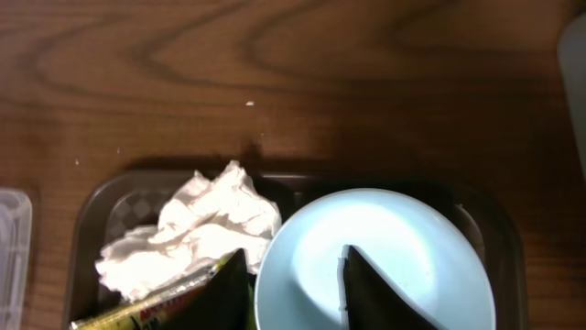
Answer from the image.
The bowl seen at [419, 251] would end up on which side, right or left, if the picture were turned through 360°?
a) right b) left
a

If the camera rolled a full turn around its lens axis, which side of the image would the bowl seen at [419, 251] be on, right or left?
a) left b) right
b

